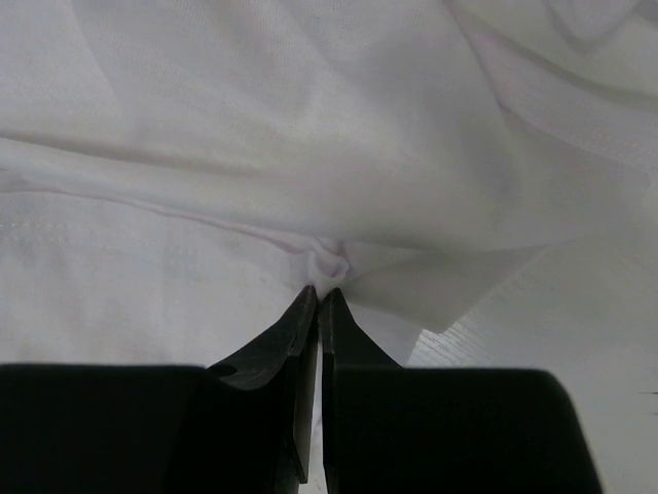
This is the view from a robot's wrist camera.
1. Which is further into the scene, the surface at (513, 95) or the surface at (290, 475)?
The surface at (513, 95).
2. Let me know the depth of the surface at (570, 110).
12.0 cm.
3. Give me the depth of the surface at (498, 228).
13.7 cm.
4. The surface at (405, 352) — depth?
16.8 cm.
